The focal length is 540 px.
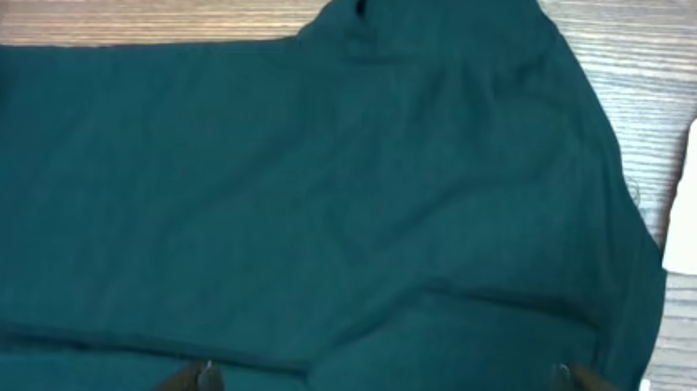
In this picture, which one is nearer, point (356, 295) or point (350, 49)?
point (356, 295)

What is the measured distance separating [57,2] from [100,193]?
0.183 m

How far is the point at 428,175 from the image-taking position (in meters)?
0.374

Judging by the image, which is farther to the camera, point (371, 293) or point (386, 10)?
point (386, 10)

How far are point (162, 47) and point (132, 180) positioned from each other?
112 millimetres

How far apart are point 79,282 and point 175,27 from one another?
0.715 ft

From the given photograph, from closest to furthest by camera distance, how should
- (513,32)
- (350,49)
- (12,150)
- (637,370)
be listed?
(637,370), (513,32), (350,49), (12,150)

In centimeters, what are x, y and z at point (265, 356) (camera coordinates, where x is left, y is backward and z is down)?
(5.6, -37.2, 11.0)

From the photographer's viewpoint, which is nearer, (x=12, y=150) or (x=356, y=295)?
(x=356, y=295)

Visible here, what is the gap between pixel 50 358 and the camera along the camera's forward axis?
0.424m

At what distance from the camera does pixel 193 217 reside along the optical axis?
417mm

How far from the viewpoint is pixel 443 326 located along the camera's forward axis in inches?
13.72

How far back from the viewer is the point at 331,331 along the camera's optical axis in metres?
0.365

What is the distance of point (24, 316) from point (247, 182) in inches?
8.41

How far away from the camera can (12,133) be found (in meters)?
0.478

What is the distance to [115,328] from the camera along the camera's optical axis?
417 mm

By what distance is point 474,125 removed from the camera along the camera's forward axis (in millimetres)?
370

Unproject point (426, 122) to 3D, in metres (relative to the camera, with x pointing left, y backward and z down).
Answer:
(-0.056, -0.381, -0.052)

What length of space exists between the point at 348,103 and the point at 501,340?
197 mm

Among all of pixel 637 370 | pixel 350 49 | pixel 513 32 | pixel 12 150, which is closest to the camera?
pixel 637 370

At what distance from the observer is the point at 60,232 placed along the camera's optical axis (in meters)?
0.449

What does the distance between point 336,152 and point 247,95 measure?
89 millimetres

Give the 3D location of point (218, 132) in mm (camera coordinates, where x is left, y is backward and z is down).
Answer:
(100, -427, -49)
